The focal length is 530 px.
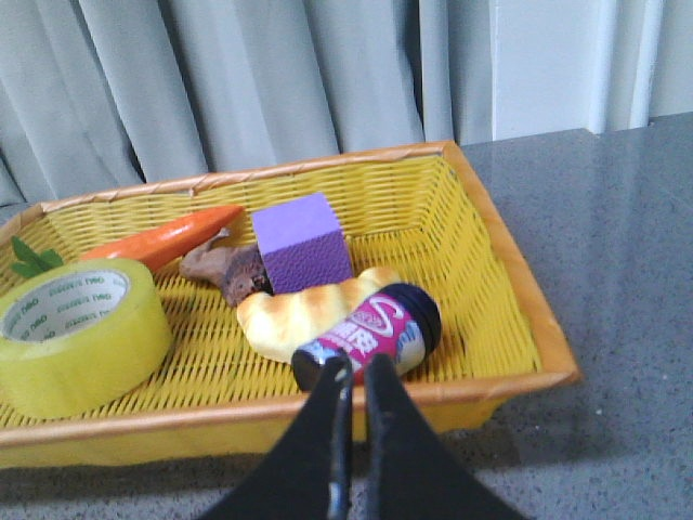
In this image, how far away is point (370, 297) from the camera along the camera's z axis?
309 mm

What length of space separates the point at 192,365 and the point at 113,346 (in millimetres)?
54

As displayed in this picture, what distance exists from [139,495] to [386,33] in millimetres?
492

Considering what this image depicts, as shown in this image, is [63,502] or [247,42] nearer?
[63,502]

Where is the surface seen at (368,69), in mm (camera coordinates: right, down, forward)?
(21, -203, 606)

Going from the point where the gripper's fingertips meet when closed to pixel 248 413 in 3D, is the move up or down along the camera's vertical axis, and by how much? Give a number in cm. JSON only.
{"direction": "down", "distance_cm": 3.8}

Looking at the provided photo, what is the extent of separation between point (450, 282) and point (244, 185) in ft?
0.686

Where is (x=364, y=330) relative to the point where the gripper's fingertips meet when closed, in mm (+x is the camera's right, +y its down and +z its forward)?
(7, 13, 168)

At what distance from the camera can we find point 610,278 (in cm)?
38.3

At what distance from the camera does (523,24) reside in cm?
57.5

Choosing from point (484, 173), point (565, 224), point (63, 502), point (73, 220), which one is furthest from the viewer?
point (484, 173)

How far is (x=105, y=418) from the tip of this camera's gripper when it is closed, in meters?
0.169

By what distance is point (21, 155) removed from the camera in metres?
0.647

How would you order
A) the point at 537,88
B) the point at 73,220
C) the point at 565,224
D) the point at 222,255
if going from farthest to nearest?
the point at 537,88
the point at 73,220
the point at 565,224
the point at 222,255

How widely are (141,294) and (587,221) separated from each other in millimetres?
359

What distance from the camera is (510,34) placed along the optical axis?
582 mm

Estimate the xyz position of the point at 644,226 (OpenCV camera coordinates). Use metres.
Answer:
(0.239, -0.018, 0.434)

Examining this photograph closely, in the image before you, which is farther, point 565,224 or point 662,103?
point 662,103

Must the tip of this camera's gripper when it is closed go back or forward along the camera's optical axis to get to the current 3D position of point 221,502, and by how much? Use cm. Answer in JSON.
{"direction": "back", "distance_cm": 5.1}

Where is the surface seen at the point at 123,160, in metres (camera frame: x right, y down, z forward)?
(-0.266, -0.103, 0.625)

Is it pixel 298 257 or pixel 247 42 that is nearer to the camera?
pixel 298 257

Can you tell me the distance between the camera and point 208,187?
18.76 inches

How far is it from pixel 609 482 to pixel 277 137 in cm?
49.3

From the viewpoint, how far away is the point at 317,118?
62.6cm

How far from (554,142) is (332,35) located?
278 millimetres

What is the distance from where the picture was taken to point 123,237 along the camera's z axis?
0.444 meters

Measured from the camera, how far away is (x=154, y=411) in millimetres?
236
